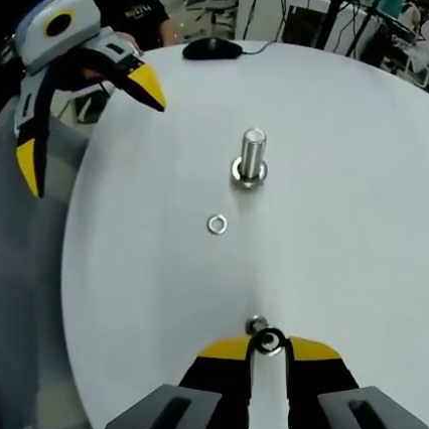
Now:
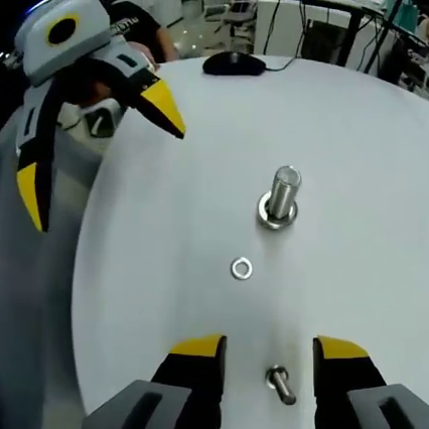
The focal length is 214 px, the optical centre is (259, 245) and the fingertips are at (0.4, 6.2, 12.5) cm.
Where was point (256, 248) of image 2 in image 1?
[230, 206]
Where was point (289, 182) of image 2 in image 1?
[255, 141]
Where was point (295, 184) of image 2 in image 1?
[261, 142]
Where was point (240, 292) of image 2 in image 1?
[215, 248]
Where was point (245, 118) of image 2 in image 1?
[221, 95]
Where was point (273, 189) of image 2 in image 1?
[243, 150]
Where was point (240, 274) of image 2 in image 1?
[216, 230]
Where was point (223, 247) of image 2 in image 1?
[199, 206]
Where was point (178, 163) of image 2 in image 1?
[159, 136]
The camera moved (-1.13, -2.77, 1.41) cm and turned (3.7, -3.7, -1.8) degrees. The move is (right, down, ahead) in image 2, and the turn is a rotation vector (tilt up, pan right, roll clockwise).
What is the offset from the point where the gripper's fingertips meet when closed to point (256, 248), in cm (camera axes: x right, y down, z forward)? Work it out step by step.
In image 1: (230, 206)
Lens distortion: small
With the camera's turn undone = (230, 206) rotated by (-3.7, 3.7, 1.8) degrees = (245, 220)
Parallax in y = 220 - 248 = -28 px
Pixels from centre = 220 - 245 = -25 px
Depth = (focal length · move down - pixels from centre · move ahead) / parallax = (214 · (-2.77) - (-25) · 1.41) / (-28) = (-592.78 - (-35.25)) / (-28) = -557.53 / (-28) = 19.9 cm
Right of the camera = (x - centre x) · depth / focal length = (256 - 259) · 19.9 / 214 = -0.3 cm
Down from the camera = (y - centre y) · depth / focal length = (248 - 245) · 19.9 / 214 = 0.3 cm
Offset = (right, down, depth) - fingertips = (-0.3, 0.3, 19.9) - (0.4, 6.2, 12.5) = (-0.7, -5.9, 7.4) cm
Would closing now pinch that exact spot? no
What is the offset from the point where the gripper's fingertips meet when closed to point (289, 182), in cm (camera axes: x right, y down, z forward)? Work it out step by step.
In image 1: (255, 141)
Lens distortion: too large to triangulate
Depth by eye ≈ 13.9 cm
Right of the camera = (x - centre x) · depth / focal length = (289 - 259) · 13.9 / 214 = 1.9 cm
Down from the camera = (y - centre y) · depth / focal length = (182 - 245) · 13.9 / 214 = -4.1 cm
Offset = (right, down, depth) - fingertips = (1.9, -4.1, 13.9) - (0.4, 6.2, 12.5) = (1.5, -10.3, 1.4) cm
Would closing now pinch that exact spot? no
